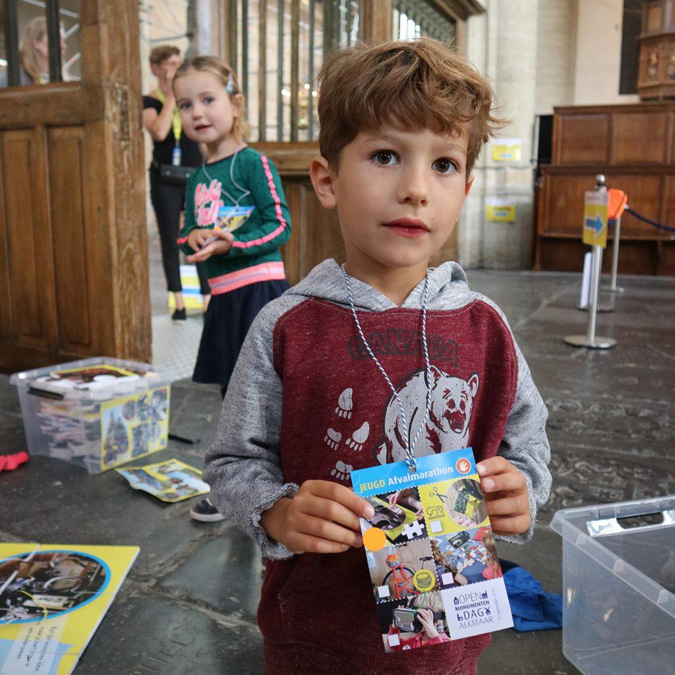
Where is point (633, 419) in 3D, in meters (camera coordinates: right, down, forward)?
(1.29, 0.36, 3.11)

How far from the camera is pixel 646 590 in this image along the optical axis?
1.26m

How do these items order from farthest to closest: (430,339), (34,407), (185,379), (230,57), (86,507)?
(230,57) > (185,379) > (34,407) > (86,507) > (430,339)

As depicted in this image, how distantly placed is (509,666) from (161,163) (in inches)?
159

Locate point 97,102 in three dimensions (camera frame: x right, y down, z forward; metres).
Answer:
(-0.98, -0.96, 2.93)

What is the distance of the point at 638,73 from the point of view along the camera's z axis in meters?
12.6

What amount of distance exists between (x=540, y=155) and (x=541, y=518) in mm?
8984

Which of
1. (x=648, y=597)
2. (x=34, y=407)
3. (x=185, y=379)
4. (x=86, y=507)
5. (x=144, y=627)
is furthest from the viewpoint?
(x=185, y=379)

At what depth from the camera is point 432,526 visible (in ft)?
2.69

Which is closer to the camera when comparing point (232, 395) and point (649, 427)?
point (232, 395)

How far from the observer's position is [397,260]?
3.07ft

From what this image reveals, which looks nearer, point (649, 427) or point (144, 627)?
point (144, 627)

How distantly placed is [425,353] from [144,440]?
71.6 inches

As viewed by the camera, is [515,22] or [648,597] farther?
[515,22]

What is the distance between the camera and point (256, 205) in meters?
2.19

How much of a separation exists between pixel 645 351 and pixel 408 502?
13.6 feet

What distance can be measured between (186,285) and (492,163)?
578 centimetres

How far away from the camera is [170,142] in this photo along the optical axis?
4707 millimetres

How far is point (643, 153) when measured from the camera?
918 cm

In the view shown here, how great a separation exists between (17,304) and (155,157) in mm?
1724

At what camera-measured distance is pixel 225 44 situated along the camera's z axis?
14.2ft

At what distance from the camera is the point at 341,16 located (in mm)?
4660

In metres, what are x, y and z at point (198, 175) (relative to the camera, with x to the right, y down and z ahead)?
(-0.44, -0.51, 2.26)
